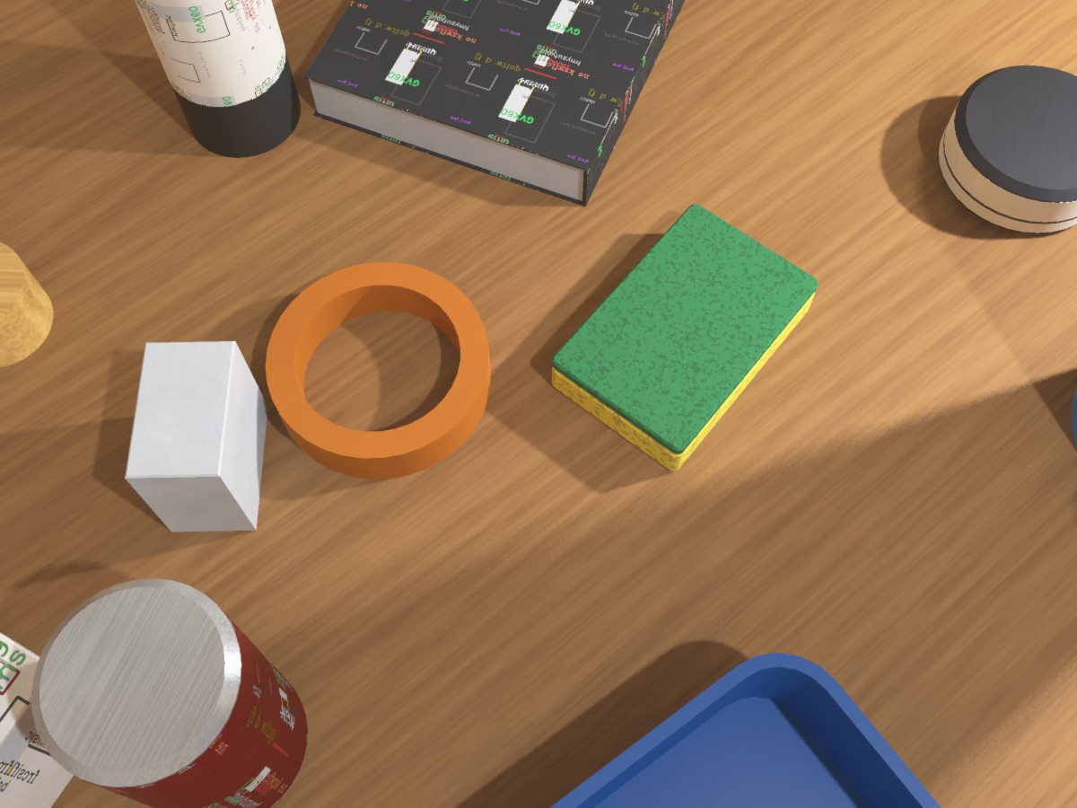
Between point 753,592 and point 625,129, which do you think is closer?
point 753,592

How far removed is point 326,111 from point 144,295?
0.138 metres

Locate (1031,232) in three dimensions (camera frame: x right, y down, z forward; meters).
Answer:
(0.246, -0.086, 0.571)

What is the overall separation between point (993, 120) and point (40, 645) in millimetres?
505

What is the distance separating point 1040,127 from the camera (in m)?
0.562

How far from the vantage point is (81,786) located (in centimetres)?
46.2

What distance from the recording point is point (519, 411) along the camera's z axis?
53.5 centimetres

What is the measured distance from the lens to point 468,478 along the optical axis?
0.520 meters

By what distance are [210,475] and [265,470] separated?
0.070 m

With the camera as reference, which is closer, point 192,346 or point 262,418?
point 192,346

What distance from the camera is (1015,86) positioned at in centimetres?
57.3

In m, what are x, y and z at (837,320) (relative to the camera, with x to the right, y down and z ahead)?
(0.145, -0.041, 0.555)

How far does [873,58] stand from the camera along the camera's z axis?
0.628 meters

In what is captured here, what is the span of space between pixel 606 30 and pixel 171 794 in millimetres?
423

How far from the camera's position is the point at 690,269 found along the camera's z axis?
53.8 centimetres

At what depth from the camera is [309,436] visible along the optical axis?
503 mm

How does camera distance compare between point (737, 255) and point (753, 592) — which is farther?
point (737, 255)
